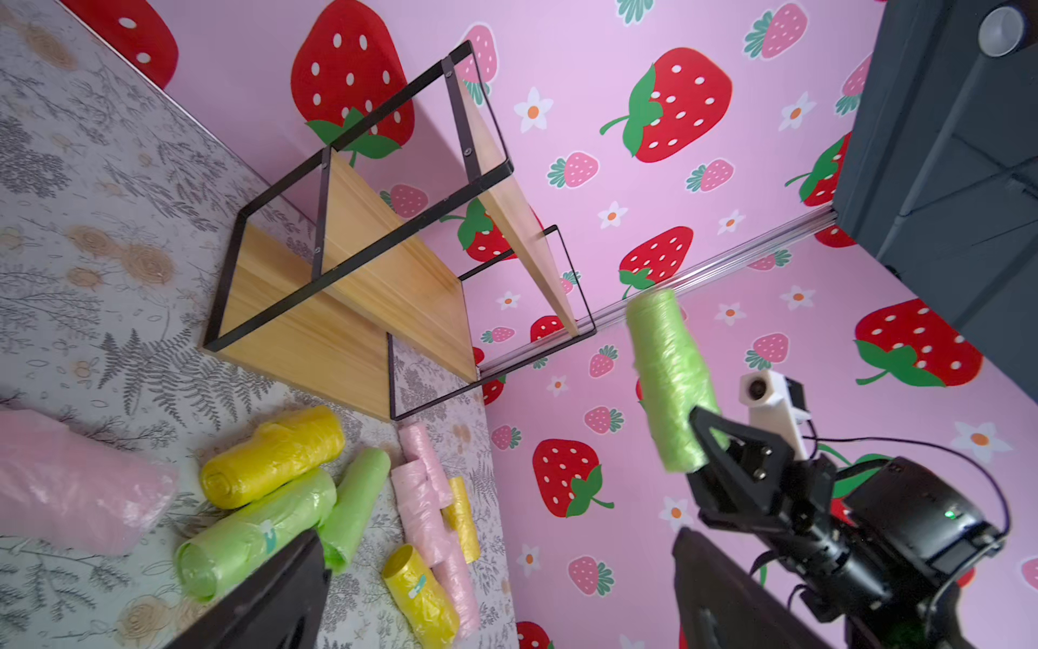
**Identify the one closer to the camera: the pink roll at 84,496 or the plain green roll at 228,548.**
pink roll

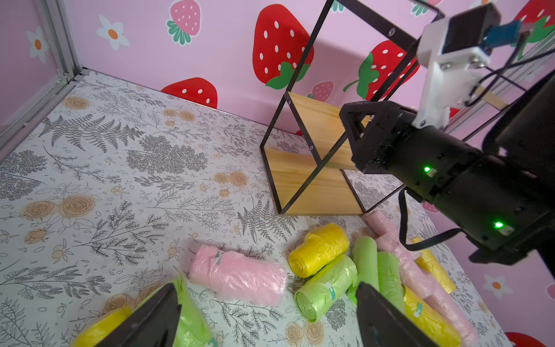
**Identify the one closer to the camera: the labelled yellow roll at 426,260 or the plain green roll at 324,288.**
plain green roll

